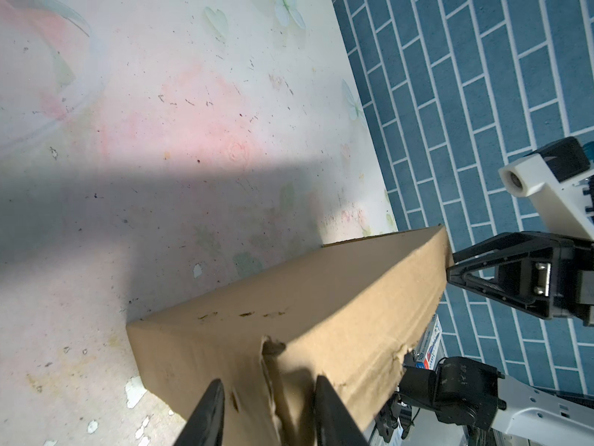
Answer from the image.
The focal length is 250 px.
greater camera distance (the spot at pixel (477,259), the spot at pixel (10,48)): spot at pixel (477,259)
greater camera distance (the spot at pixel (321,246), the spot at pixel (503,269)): spot at pixel (321,246)
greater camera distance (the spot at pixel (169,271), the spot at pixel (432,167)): spot at pixel (432,167)
